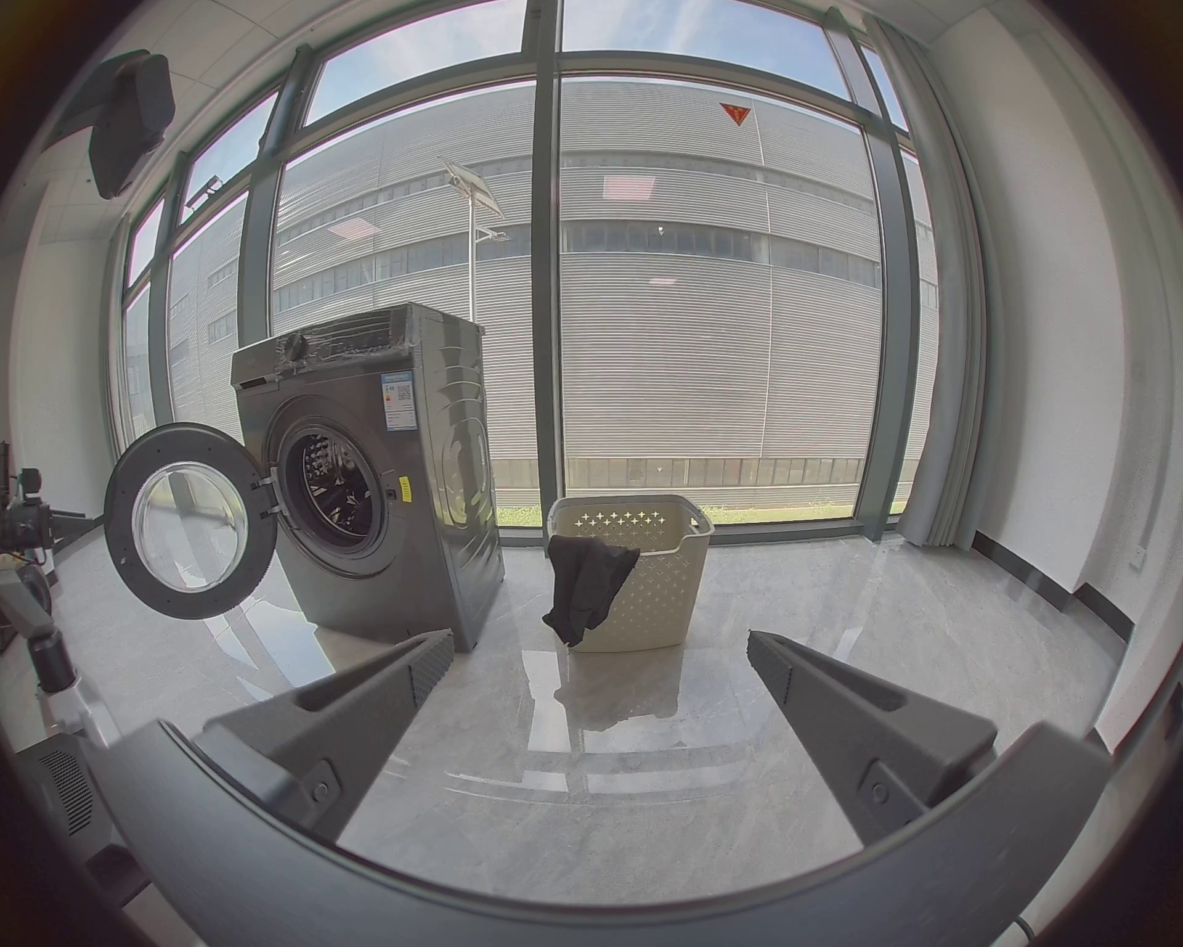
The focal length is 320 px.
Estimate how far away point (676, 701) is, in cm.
62.6
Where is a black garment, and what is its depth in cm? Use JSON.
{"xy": [593, 570], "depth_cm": 62.9}
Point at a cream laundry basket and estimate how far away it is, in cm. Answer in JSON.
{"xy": [650, 613], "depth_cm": 73.3}
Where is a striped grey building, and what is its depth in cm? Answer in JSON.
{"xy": [721, 248], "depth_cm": 97.7}
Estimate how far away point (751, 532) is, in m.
1.28
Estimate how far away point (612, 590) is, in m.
0.67
